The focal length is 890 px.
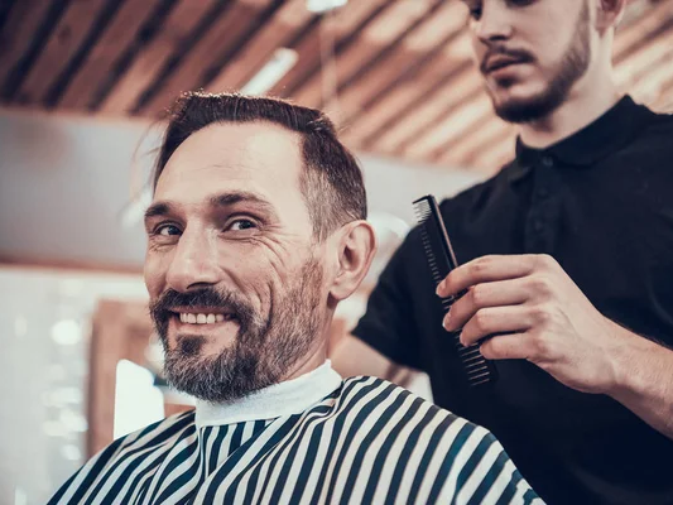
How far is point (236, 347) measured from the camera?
4.40 ft

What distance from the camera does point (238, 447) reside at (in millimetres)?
1362

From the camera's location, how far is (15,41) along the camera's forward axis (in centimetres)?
433

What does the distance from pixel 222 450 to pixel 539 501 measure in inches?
19.8

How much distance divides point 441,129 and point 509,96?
399cm

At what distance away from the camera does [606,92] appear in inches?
67.2

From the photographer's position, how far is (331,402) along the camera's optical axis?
4.66ft

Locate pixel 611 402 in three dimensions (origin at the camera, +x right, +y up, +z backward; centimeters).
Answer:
(46, -25, -148)

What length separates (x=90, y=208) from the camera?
530 centimetres

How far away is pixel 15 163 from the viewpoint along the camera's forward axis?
17.0 feet

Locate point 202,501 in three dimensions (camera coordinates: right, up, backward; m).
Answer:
(-0.19, -0.36, -1.29)

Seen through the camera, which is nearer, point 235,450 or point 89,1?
point 235,450

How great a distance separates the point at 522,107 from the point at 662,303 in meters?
0.43

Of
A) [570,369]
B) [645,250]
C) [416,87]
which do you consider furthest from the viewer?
[416,87]

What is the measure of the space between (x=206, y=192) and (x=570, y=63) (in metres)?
0.72

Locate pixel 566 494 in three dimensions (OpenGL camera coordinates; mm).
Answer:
(381, -401, -1478)

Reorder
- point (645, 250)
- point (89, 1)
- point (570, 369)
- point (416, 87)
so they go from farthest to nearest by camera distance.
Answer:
point (416, 87), point (89, 1), point (645, 250), point (570, 369)

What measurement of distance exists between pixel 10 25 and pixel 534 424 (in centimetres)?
352

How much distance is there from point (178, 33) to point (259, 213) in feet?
10.4

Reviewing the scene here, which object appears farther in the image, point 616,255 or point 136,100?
point 136,100

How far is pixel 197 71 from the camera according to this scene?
15.3 feet

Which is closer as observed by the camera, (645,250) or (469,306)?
(469,306)

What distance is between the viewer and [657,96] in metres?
4.55
